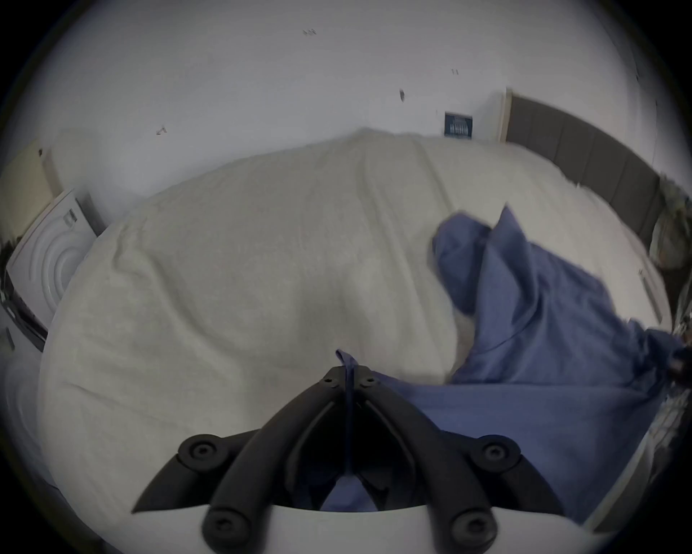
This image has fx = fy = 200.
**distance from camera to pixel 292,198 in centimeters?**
30

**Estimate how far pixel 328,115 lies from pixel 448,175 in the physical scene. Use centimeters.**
56

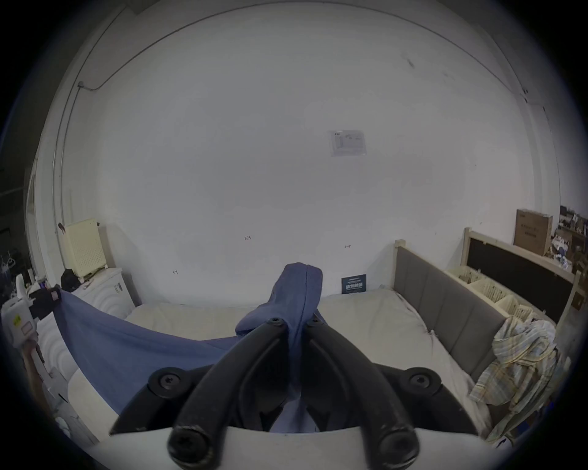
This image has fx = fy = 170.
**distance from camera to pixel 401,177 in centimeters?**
97

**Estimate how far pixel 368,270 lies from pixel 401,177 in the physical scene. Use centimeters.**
66

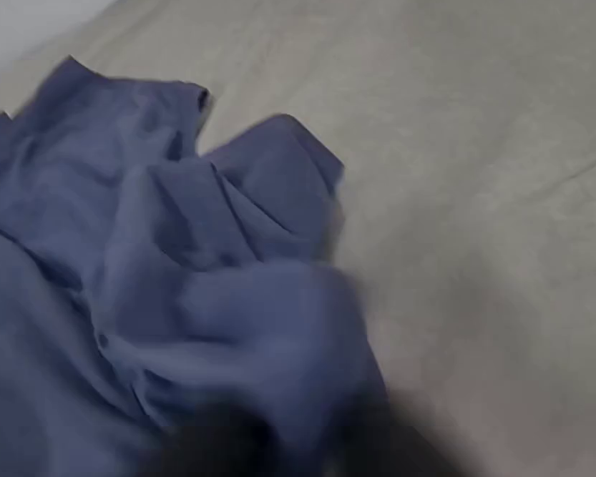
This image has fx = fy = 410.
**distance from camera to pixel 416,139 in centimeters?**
19

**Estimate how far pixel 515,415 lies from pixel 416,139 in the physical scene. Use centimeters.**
14

